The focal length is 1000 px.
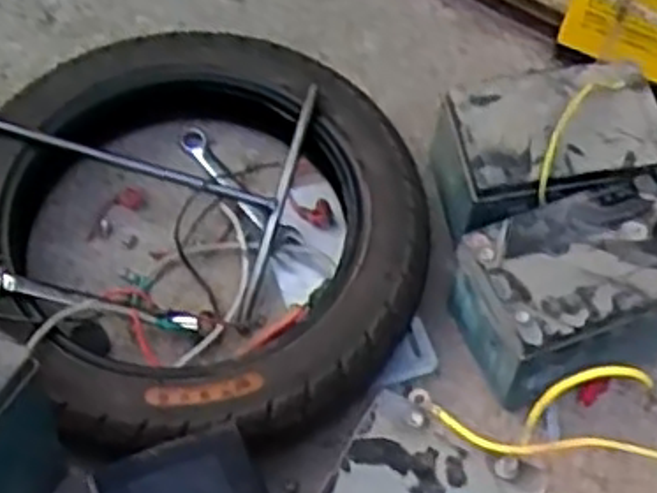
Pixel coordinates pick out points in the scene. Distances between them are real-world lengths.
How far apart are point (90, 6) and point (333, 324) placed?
0.456 meters

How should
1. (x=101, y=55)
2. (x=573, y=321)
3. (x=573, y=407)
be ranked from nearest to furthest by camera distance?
(x=573, y=321), (x=573, y=407), (x=101, y=55)

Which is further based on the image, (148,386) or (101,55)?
(101,55)

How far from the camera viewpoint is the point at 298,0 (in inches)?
37.59

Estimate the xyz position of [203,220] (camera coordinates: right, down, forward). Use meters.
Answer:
(-0.101, -0.021, 0.804)

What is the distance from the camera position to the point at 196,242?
80.3cm

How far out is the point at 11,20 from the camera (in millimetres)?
961

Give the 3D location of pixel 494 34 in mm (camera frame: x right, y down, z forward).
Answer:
(150, -193, 934)

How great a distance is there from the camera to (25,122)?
2.620ft

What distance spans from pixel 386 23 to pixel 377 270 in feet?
1.042

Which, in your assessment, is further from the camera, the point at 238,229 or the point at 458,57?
the point at 458,57

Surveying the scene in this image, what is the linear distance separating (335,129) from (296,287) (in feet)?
0.415

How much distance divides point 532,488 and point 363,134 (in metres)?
0.353

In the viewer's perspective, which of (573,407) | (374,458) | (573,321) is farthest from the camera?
(573,407)

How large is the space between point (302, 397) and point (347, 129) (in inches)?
8.88

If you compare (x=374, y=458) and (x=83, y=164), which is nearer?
(x=374, y=458)

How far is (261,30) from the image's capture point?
919 millimetres

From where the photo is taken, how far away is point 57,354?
67.1cm

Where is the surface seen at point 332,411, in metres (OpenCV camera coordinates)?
(0.002, 0.113, 0.687)

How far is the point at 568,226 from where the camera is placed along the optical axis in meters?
0.701

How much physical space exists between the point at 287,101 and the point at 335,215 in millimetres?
100

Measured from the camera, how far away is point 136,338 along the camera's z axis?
2.428 ft

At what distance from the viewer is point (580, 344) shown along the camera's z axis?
666 mm
